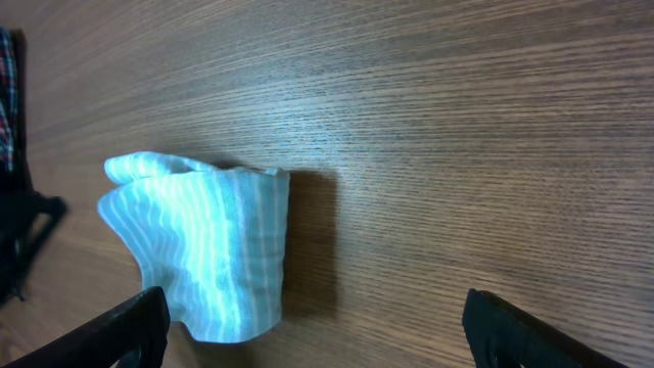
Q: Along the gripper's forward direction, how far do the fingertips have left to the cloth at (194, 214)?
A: It's 3.4in.
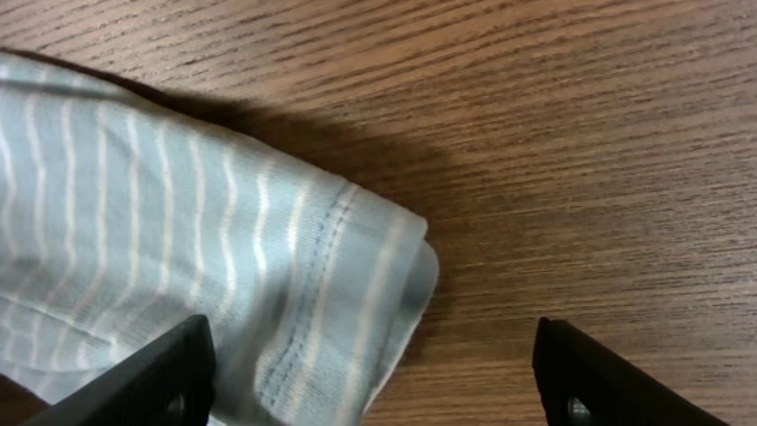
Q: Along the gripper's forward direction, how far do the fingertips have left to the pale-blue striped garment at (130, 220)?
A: It's 1.4in.
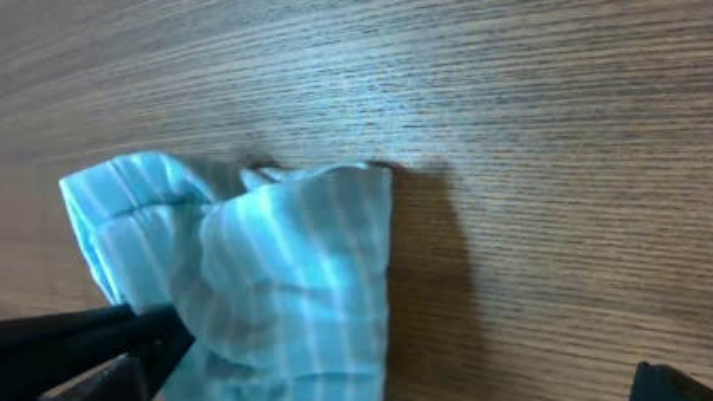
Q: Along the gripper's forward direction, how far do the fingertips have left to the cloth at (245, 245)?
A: It's 3.1in.
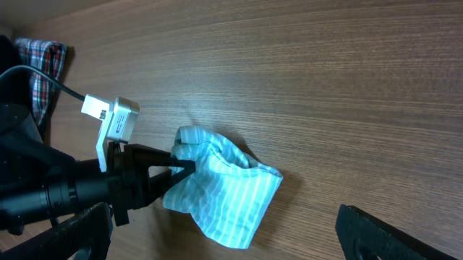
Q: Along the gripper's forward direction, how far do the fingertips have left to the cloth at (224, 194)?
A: It's 5.7in.
